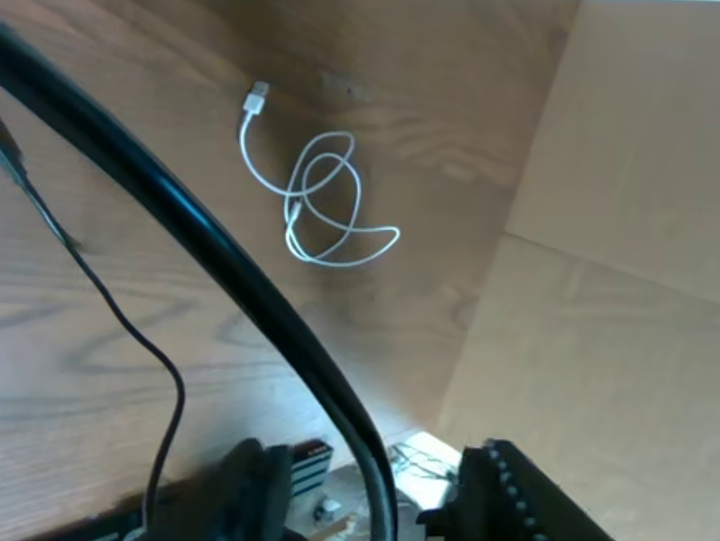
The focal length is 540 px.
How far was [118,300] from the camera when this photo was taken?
422 millimetres

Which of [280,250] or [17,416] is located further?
[280,250]

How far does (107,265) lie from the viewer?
15.91 inches

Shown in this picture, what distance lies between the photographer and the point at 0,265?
1.145 feet

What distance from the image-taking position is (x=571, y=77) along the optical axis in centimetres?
87.6

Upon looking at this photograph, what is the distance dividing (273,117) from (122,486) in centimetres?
35.5

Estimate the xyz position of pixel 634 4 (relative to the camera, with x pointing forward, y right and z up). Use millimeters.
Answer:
(816, 422, 409)

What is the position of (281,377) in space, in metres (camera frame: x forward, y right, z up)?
(0.610, -0.087, -0.120)

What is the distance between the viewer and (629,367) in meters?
0.810

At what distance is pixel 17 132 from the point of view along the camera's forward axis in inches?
13.06

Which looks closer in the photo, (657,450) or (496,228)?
(657,450)

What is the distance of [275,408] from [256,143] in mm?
304

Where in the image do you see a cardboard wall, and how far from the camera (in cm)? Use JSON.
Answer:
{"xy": [707, 228], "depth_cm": 74.8}

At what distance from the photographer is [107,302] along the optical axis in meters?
0.414

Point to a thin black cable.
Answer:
(92, 277)

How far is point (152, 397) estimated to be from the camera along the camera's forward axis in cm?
47.8

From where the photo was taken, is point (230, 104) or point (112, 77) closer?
point (112, 77)

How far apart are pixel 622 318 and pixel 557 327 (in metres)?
0.102

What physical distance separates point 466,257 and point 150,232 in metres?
0.559

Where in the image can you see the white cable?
(325, 203)
